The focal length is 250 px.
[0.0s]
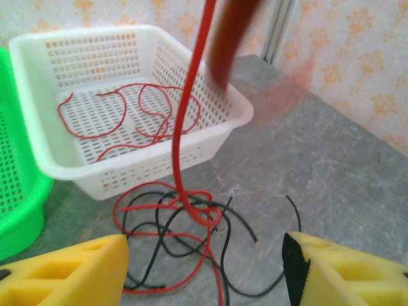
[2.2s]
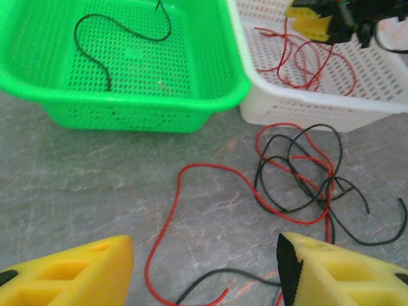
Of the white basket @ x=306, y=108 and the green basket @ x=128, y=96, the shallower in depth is the green basket.
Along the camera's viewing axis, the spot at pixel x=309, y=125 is 15.0 inches out.
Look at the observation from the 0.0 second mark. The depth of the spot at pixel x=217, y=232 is 12.6 inches.
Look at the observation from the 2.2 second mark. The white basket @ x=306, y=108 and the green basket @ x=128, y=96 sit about 8.7 inches from each other.
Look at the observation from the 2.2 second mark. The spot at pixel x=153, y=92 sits 14.1 inches from the camera.
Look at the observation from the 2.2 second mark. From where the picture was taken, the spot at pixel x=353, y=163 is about 15.3 inches away.
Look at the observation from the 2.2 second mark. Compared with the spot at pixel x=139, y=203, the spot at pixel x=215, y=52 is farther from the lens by 2.7 inches.
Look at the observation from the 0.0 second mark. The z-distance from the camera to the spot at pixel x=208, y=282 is 10.9 inches.
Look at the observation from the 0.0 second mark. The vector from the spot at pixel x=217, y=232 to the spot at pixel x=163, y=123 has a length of 8.4 inches.
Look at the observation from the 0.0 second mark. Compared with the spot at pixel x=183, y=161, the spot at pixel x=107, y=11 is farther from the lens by 4.6 inches.
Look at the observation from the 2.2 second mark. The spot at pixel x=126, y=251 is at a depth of 3.4 inches.
